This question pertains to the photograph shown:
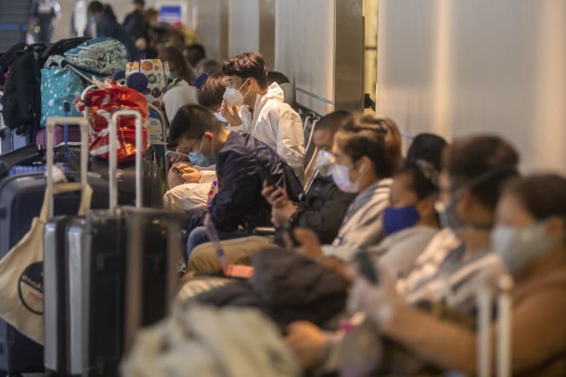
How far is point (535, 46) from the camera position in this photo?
6.97 meters

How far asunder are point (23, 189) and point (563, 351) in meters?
4.23

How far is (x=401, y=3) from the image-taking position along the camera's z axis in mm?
11023

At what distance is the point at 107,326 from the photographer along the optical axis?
7.59 m

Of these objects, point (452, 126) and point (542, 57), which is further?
point (452, 126)

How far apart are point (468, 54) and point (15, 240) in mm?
2083

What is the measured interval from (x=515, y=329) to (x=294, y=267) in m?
1.50

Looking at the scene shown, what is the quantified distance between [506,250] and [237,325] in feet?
2.24

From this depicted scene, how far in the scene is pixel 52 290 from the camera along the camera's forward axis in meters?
8.27

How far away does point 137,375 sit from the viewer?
526 cm

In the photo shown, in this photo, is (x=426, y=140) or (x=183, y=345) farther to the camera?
(x=426, y=140)

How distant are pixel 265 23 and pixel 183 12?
36936 millimetres

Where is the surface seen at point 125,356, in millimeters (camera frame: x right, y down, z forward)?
(-548, 585, 7586)

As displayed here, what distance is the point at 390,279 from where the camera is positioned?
18.0 ft

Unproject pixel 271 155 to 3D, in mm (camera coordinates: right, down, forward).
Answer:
(-55, -156, 10172)

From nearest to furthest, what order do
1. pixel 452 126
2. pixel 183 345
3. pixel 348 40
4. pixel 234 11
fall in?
pixel 183 345, pixel 452 126, pixel 348 40, pixel 234 11

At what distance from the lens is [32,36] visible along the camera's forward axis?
4056cm

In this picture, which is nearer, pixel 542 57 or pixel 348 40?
pixel 542 57

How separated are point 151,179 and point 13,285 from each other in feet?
6.44

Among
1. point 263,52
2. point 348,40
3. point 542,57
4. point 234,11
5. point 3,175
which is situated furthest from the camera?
point 234,11

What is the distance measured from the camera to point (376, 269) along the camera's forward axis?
554cm

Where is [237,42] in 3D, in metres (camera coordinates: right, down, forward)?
(-0.63, -2.04, 30.28)

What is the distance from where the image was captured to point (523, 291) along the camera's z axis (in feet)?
17.5
